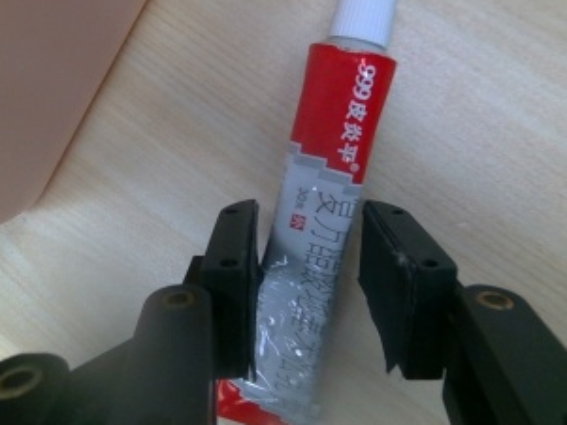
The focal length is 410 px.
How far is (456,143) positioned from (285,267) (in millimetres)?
61

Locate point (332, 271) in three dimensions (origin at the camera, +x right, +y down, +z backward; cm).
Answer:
(1.0, 1.3, -8.8)

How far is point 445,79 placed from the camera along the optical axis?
0.362ft

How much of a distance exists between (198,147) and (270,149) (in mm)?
22

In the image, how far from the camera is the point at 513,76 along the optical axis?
0.353ft

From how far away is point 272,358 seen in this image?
0.311 ft

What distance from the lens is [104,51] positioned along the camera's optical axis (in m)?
0.111

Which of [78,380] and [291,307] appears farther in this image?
[291,307]

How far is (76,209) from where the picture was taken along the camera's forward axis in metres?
0.133

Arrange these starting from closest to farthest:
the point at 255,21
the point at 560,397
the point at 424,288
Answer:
the point at 560,397 → the point at 424,288 → the point at 255,21

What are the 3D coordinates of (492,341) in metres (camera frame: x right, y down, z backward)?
(0.030, 0.018, -0.059)

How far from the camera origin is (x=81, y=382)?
0.059m

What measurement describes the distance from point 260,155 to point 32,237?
8.5 cm

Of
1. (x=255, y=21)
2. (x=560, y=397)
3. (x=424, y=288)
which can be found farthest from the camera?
(x=255, y=21)

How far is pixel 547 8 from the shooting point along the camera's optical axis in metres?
0.104

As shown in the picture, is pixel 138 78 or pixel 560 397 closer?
pixel 560 397

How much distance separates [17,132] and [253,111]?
0.061 meters

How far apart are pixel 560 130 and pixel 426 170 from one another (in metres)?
0.035

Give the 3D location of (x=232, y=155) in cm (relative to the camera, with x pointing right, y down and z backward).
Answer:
(-1.5, -1.7, -12.2)

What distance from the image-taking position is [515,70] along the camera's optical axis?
10.7 centimetres

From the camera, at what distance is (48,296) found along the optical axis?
0.141m

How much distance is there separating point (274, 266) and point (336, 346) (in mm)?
52

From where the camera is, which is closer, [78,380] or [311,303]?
[78,380]
